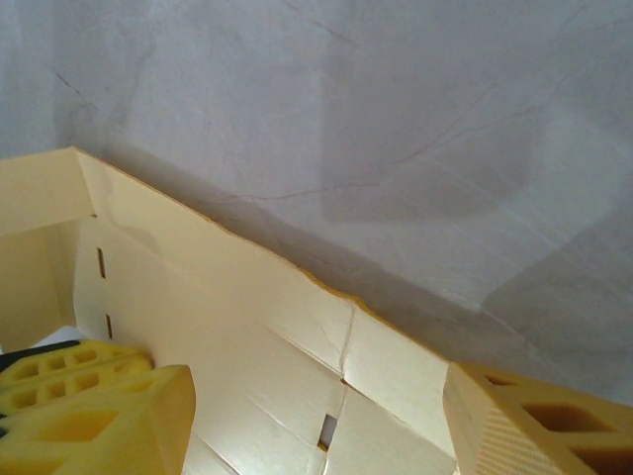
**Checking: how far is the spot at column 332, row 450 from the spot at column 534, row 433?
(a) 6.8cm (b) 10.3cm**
(b) 10.3cm

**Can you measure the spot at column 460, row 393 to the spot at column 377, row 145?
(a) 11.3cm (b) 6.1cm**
(b) 6.1cm

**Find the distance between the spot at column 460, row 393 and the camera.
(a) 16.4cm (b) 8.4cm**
(b) 8.4cm

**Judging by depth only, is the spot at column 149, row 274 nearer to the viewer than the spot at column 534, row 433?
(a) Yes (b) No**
(b) No

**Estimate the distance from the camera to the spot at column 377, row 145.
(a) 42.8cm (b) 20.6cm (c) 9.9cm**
(c) 9.9cm

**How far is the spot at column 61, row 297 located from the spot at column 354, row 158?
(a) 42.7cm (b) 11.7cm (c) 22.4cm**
(c) 22.4cm

